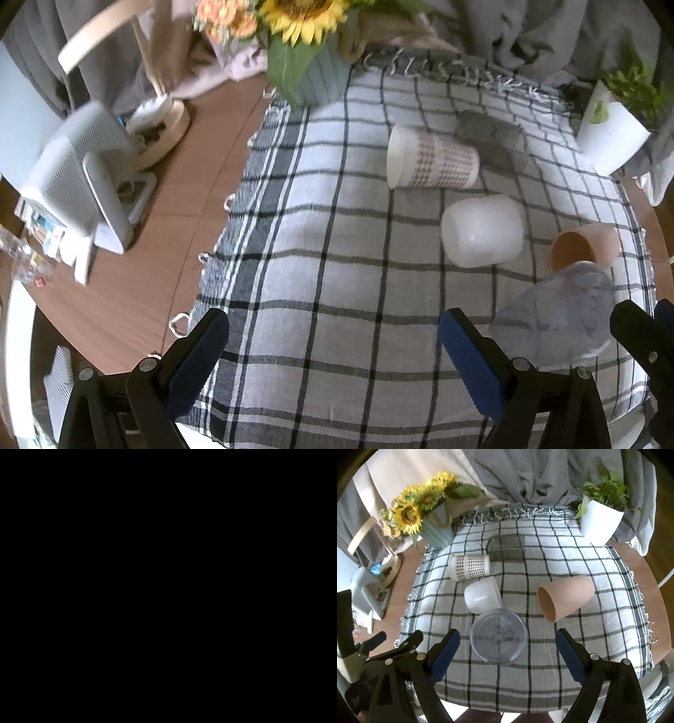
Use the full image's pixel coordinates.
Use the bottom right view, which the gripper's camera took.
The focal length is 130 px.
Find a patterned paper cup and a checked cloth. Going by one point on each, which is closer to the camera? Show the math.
Patterned paper cup: at (470, 568), depth: about 28.9 cm
Checked cloth: at (548, 677), depth: about 20.3 cm
Comparison: 20.3 < 28.9
Answer: checked cloth
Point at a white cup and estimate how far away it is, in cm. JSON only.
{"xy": [483, 594], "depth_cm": 23.7}
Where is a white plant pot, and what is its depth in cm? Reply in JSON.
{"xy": [600, 522], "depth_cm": 26.1}
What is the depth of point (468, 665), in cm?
23.3
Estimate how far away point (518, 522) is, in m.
0.43
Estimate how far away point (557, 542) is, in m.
0.36
